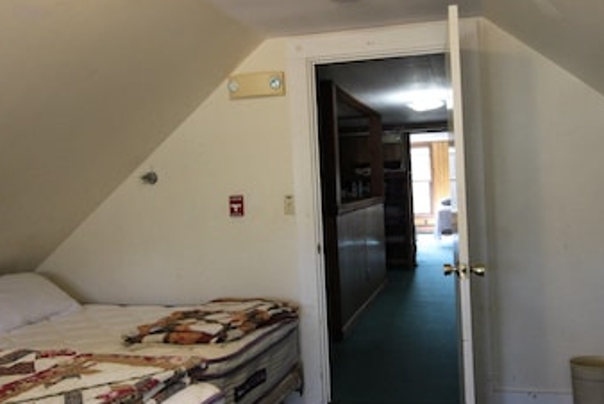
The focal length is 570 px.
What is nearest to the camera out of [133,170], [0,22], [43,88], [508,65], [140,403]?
[140,403]

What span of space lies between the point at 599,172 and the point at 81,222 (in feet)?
9.90

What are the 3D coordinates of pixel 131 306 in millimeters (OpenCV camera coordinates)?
(-1023, 628, 3514)

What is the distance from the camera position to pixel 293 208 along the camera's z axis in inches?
129

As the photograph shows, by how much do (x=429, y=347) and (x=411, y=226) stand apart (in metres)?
4.10

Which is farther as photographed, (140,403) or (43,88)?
(43,88)

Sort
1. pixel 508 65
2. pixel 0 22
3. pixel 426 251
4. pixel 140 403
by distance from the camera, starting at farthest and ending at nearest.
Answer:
1. pixel 426 251
2. pixel 508 65
3. pixel 0 22
4. pixel 140 403

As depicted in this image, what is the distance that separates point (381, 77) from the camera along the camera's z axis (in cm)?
495

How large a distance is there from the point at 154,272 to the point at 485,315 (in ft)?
6.46

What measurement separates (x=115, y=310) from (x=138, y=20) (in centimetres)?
174

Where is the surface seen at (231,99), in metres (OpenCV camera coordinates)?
(-0.41, -0.60, 3.37)

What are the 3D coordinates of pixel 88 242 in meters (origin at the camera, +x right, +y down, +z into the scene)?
(-1.34, 0.25, 3.67)

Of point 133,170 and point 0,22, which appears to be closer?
point 0,22

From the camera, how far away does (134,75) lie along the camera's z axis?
9.02 ft

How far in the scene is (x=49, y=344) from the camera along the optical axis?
2.79 m

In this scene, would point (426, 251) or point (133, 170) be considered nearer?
point (133, 170)

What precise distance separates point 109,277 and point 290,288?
1188 millimetres

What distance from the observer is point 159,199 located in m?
3.53

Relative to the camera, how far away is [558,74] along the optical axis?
287 cm

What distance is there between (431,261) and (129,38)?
6.88m

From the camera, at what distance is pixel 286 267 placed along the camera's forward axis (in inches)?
131

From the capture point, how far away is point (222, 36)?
2.98 m

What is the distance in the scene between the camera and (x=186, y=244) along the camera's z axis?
3502 millimetres
